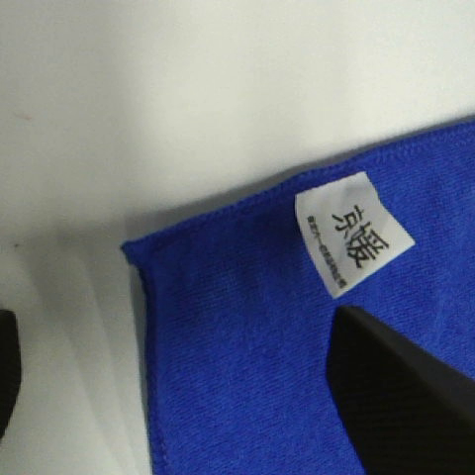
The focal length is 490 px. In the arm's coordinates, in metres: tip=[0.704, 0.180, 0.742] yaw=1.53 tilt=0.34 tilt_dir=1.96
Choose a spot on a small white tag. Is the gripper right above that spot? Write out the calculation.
Small white tag: pixel (353, 237)
Going straight down, the gripper lands at: (147, 308)
Gap right in the image ≈ 0.061 m
Gap up in the image ≈ 0.021 m
Image right, in the arm's axes = (cos(yaw), sin(yaw)) = (cos(1.53), sin(1.53)) = (0.041, 0.999)
Image up, in the arm's axes = (-sin(yaw), cos(yaw)) = (-0.999, 0.041)
Move = gap right × image right + gap up × image up = 0.061 × (0.041, 0.999) + 0.021 × (-0.999, 0.041) = (-0.018, 0.062) m
Goal = tip + move = (0.704, 0.180) + (-0.018, 0.062) = (0.686, 0.242) m
Distance to move = √((-0.018)² + 0.062²) = 0.065 m
Lined up (within 0.02 m)? 0.065 ≥ 0.02, so no
